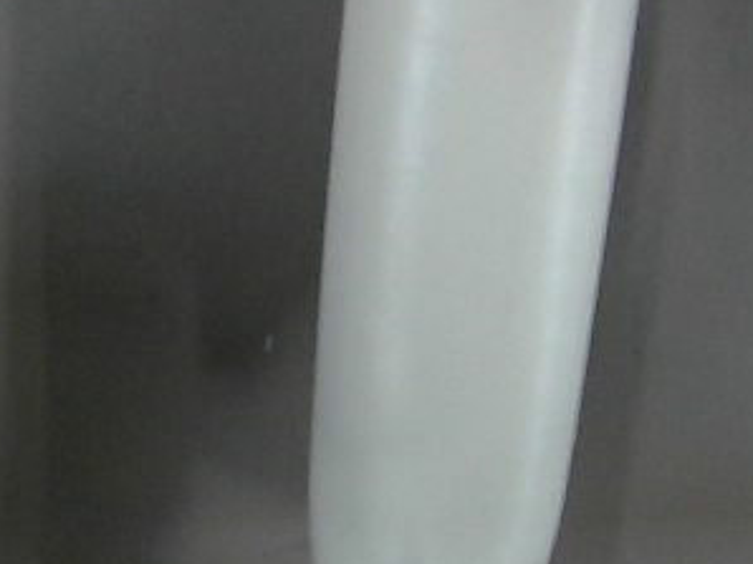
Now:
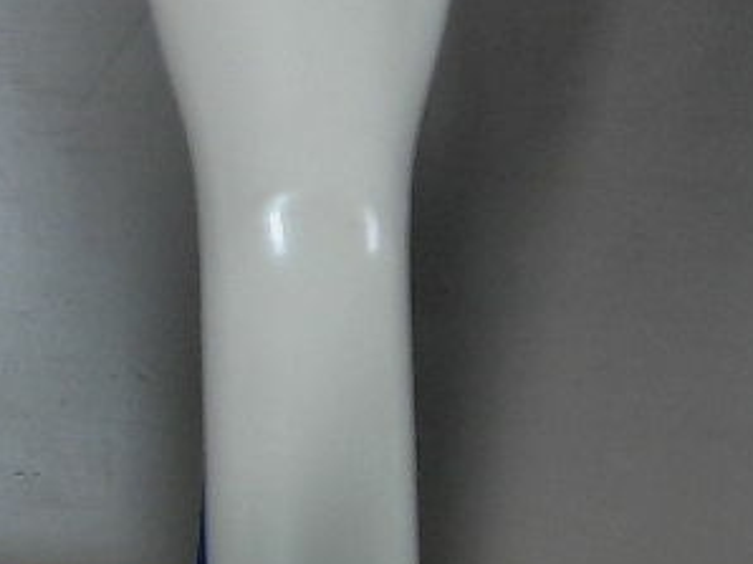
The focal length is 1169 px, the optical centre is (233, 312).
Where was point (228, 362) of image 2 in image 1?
moved
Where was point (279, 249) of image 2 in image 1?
moved
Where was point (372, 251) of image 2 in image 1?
moved
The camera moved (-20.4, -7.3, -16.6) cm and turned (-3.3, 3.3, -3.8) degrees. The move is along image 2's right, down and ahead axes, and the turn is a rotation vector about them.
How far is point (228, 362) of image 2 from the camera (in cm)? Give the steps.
Same point in image 1: it moved, so can't triangulate
Depth ≈ 14.1 cm
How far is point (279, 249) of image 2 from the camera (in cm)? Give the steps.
Same point in image 1: it moved, so can't triangulate
Depth ≈ 13.8 cm
